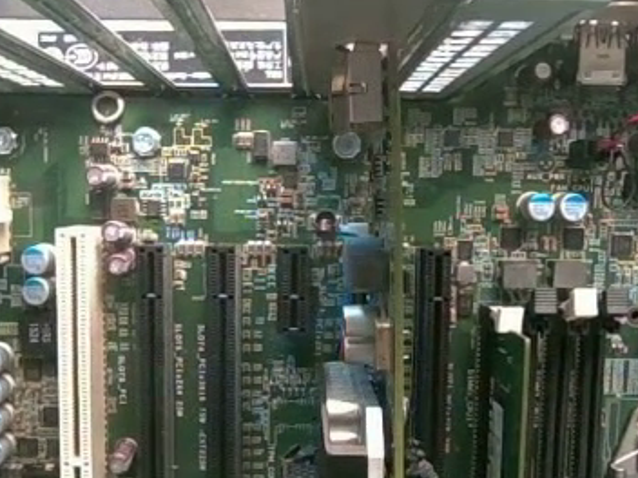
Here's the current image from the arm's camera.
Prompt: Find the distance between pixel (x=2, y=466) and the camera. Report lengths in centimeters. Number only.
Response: 21.0

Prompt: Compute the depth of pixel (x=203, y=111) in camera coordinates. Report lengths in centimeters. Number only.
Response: 21.0

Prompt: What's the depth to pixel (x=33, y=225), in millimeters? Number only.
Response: 210

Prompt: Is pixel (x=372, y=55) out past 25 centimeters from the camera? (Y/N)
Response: N

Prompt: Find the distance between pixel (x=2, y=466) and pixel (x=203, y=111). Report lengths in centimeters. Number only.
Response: 12.2

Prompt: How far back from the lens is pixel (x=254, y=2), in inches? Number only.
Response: 8.3

